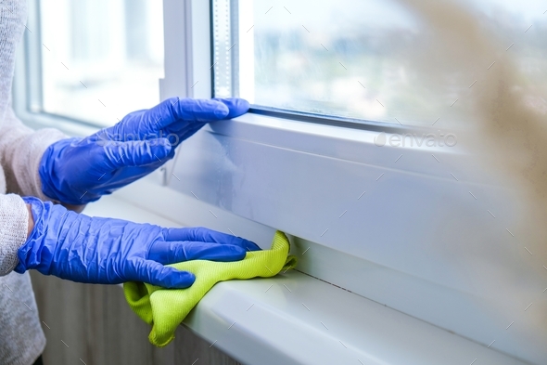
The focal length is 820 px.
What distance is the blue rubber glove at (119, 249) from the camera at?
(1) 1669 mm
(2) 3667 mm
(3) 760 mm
3

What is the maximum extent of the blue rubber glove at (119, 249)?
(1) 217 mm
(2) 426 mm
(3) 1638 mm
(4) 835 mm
1

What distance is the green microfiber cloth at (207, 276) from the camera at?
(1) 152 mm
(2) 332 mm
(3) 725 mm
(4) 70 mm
3

